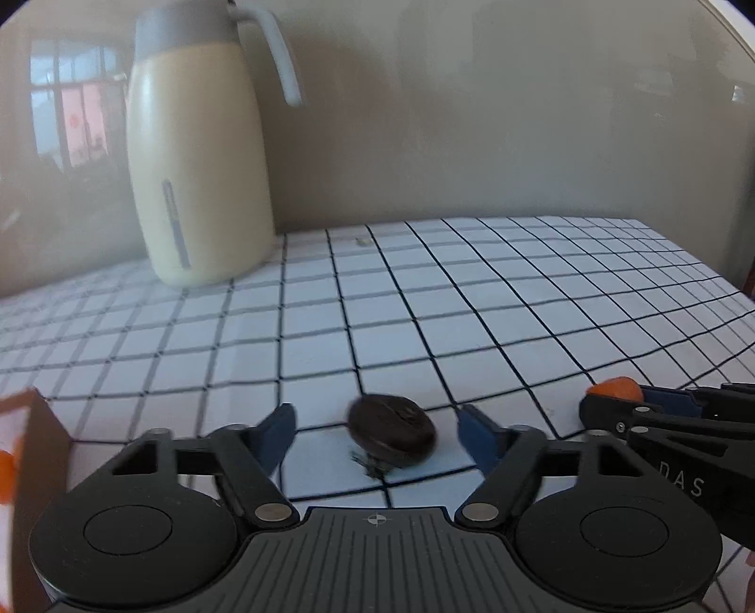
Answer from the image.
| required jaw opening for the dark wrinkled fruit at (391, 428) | 3.9 cm |
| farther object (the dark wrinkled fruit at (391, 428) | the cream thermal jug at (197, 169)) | the cream thermal jug |
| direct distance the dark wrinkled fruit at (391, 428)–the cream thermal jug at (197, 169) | 24.0 cm |
